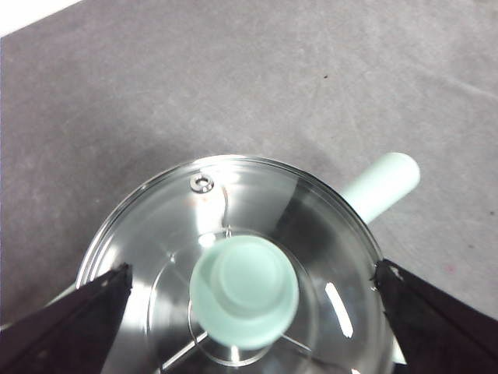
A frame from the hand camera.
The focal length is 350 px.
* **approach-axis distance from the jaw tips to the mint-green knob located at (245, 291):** 11 millimetres
